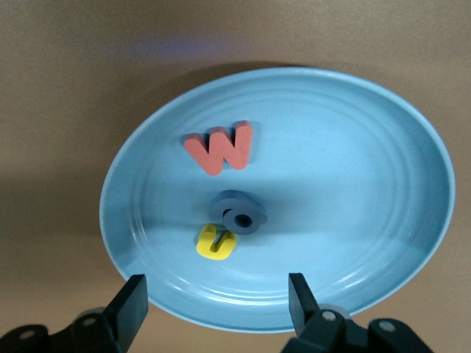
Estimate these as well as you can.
In image space from the wrist cam, does the gripper go up or down toward the dark blue letter near (236,213)? Answer in JSON. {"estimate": "up"}
To center the yellow letter near (213,253) on the gripper's axis, what sideways and vertical motion is required, in cm? Answer in JSON. Positive means right and up. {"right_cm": -0.4, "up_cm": 0.7}
Given the wrist camera frame, should the end effector be moved up or down to point directly at the light blue plate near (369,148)? Answer in JSON. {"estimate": "up"}
Is the light blue plate on the gripper's right or left side? Answer in JSON. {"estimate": "right"}
Lateral offset direction of the dark blue letter near (236,213) relative to the TCP: left or right? Answer in JSON. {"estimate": "right"}
